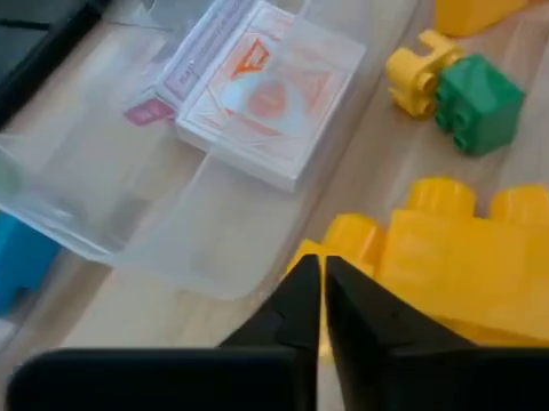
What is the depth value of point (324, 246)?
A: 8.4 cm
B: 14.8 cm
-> B
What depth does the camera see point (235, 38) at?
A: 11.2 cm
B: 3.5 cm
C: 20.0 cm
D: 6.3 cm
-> C
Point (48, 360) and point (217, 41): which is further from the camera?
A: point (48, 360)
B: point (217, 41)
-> B
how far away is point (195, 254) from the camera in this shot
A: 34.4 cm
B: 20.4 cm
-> B
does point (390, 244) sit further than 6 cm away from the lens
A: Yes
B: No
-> A
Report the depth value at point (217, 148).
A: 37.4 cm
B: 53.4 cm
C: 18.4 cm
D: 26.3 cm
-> C
